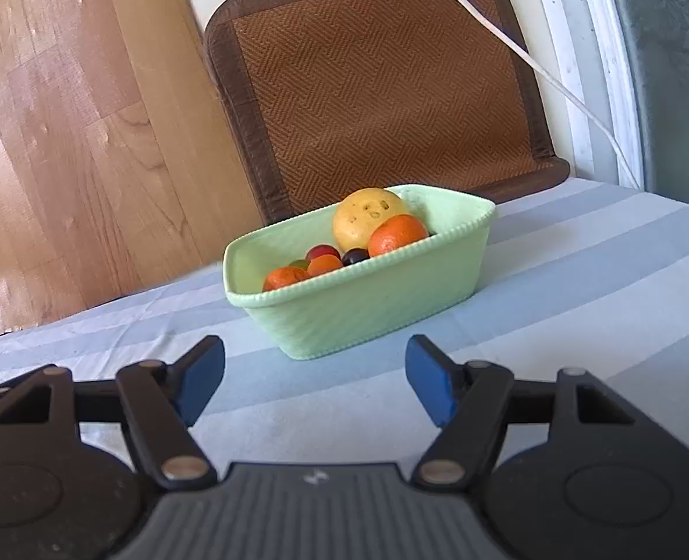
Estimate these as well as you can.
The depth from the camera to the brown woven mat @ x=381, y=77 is 45.5 centimeters.
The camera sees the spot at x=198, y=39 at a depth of 42.1 centimeters.
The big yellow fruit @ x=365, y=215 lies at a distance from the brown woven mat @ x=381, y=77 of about 21.9 centimeters.
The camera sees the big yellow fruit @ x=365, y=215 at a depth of 33.1 centimeters.
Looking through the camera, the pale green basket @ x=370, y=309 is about 24.3 centimeters away.
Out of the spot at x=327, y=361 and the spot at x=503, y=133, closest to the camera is the spot at x=327, y=361.
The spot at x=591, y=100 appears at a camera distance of 47.4 centimeters.
